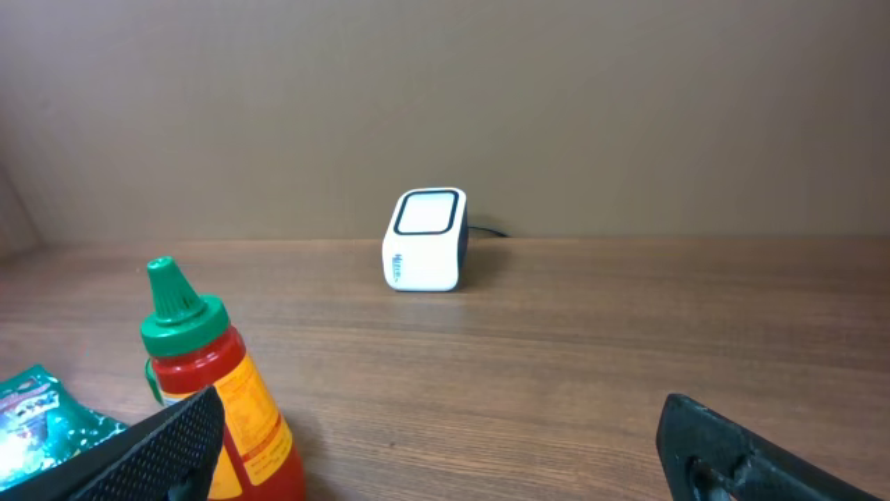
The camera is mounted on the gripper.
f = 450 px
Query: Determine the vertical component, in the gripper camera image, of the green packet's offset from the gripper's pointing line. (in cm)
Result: down by 20.6
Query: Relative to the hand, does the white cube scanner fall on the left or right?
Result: left
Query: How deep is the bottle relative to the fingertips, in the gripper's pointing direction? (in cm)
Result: 10.5
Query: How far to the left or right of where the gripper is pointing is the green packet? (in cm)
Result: left by 31.0
